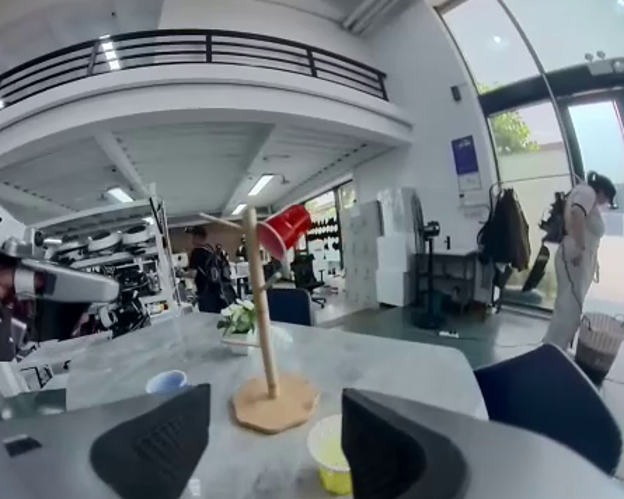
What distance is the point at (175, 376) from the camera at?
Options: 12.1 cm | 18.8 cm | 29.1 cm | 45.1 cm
29.1 cm
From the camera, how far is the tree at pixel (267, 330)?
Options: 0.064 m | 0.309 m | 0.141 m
0.309 m
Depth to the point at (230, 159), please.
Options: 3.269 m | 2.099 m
3.269 m
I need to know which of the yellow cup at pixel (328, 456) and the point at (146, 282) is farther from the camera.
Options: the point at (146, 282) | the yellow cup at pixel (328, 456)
the point at (146, 282)
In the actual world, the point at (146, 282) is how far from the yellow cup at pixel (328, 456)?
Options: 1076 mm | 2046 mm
2046 mm
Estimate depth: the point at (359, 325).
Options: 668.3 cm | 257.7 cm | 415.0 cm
257.7 cm
